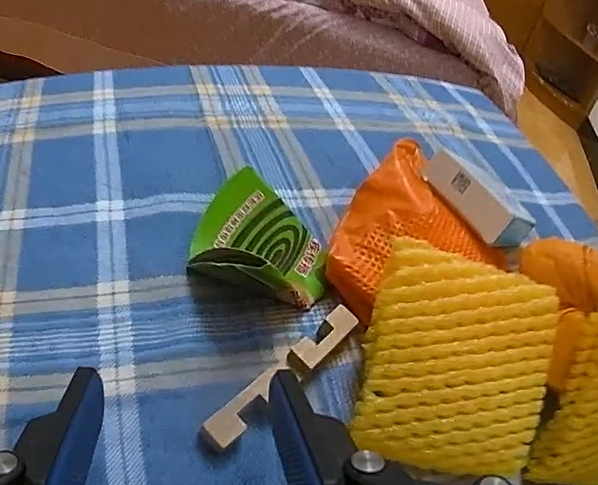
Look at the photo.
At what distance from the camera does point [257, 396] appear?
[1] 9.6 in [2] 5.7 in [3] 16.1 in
2
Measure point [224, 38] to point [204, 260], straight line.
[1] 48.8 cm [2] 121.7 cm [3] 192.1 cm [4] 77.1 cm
4
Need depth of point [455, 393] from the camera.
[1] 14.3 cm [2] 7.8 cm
1
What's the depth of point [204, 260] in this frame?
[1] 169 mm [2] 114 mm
1
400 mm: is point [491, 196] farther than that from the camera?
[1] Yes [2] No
2
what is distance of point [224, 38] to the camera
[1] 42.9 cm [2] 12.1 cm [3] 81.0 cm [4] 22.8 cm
3
